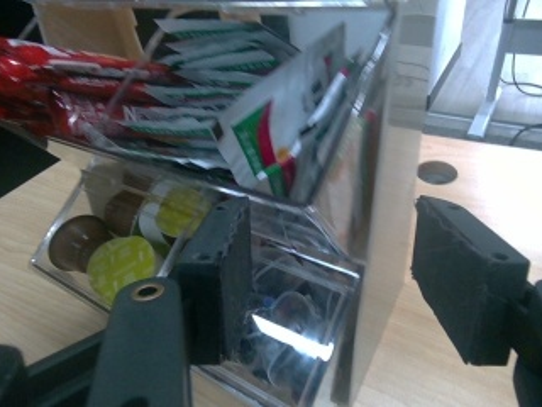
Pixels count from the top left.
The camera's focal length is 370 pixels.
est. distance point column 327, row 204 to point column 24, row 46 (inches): 6.3
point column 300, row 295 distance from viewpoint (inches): 9.8
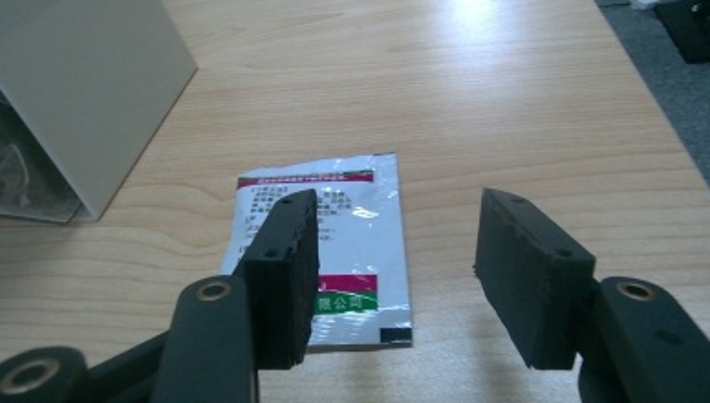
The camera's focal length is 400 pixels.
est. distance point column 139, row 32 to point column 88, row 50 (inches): 1.5
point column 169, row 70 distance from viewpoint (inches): 9.4
